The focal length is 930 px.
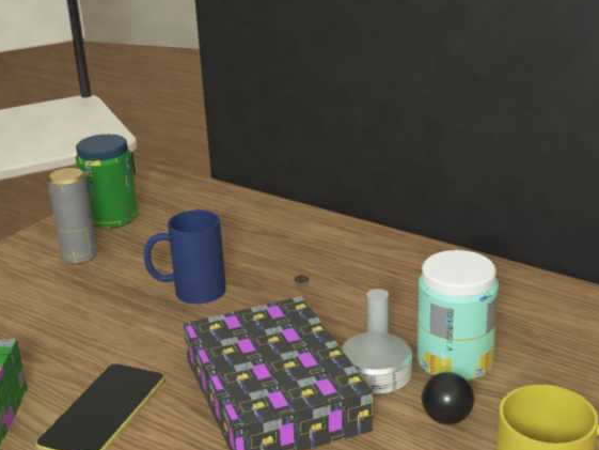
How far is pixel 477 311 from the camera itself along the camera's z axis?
103.0 cm

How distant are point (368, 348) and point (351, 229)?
37.4 cm

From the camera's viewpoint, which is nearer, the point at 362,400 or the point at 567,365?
the point at 362,400

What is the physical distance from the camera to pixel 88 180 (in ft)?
4.680

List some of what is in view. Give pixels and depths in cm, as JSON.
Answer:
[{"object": "ball", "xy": [447, 398], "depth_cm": 97.8}, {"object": "jar", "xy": [457, 313], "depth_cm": 102.8}, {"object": "can", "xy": [73, 215], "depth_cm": 132.7}, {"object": "mug", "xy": [192, 257], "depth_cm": 122.2}]

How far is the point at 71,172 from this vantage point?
1.330 metres

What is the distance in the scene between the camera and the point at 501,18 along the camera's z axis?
1353 millimetres

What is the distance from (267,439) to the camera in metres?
0.957

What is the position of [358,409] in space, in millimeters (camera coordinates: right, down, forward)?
(62, 195, 985)

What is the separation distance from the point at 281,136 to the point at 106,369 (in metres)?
0.698

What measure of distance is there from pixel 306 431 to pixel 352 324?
24.7cm

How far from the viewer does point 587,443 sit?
84.7 centimetres

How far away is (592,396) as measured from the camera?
104.4 centimetres

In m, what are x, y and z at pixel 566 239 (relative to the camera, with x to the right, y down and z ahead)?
(0.411, 0.023, 1.433)

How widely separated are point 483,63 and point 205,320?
1.962ft

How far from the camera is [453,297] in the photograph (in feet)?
3.362
